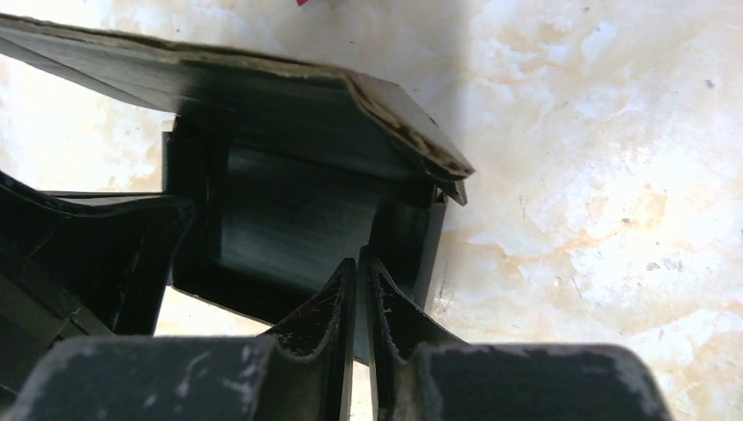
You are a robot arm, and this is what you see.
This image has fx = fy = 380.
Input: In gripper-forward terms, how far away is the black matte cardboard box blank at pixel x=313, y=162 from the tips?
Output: 5.3 cm from the fingertips.
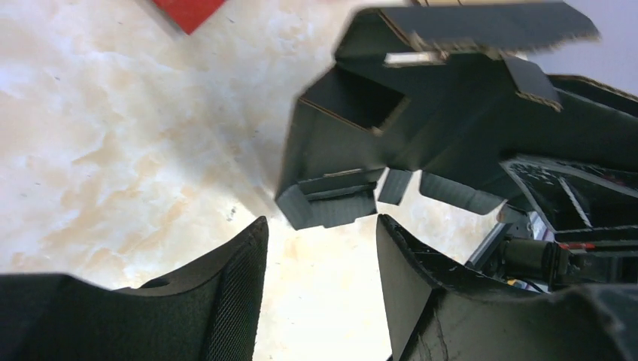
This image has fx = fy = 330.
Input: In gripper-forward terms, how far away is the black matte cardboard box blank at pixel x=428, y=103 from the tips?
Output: 6.1 cm from the fingertips.
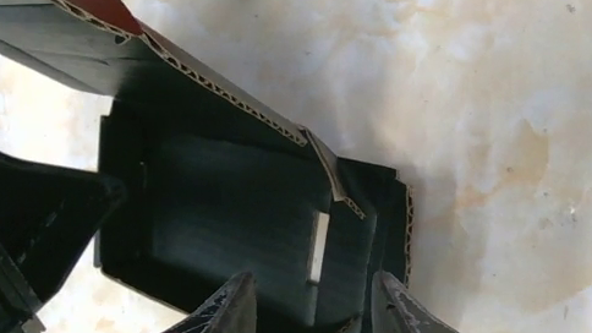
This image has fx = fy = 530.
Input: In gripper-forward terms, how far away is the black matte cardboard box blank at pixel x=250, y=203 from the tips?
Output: 7.7 cm from the fingertips.
